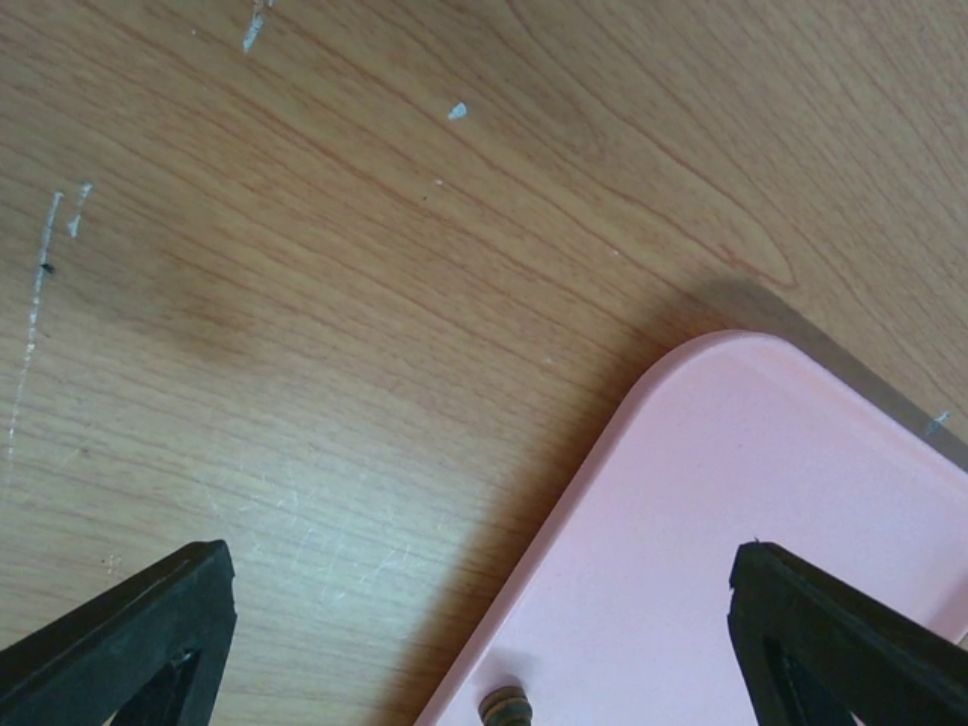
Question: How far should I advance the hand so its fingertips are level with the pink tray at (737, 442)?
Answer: 0.081 meters

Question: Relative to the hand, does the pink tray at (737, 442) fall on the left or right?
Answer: right

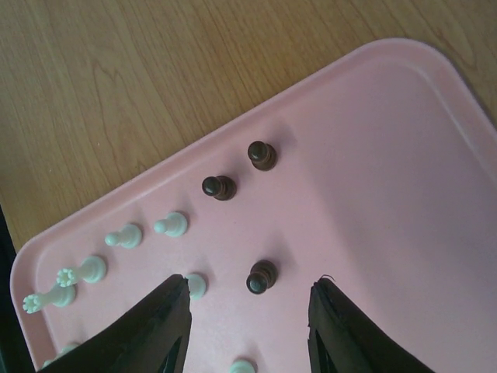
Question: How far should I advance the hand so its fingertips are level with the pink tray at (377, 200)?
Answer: 0.079 meters

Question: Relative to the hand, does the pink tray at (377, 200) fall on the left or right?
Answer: right

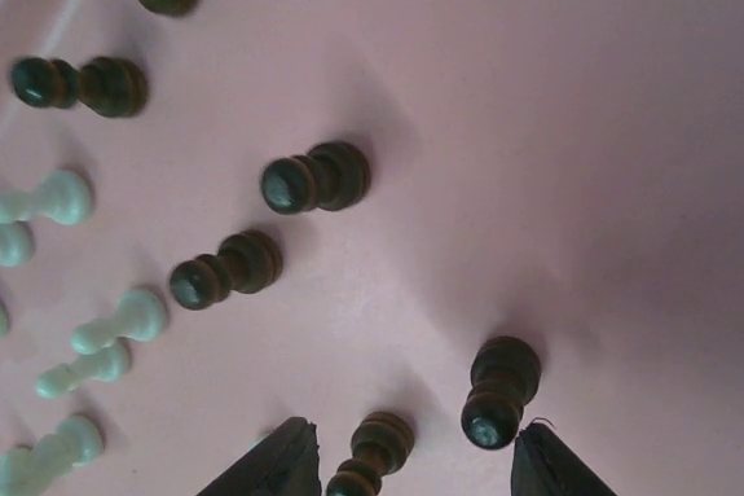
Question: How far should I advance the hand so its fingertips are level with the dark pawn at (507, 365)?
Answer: 0.019 meters

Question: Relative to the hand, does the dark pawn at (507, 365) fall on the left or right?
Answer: right

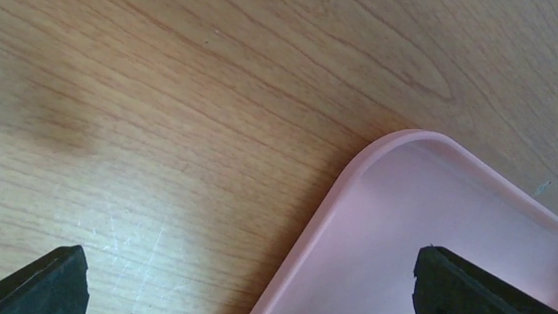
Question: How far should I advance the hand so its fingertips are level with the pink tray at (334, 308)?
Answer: 0.059 meters

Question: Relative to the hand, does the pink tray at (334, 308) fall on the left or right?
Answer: right

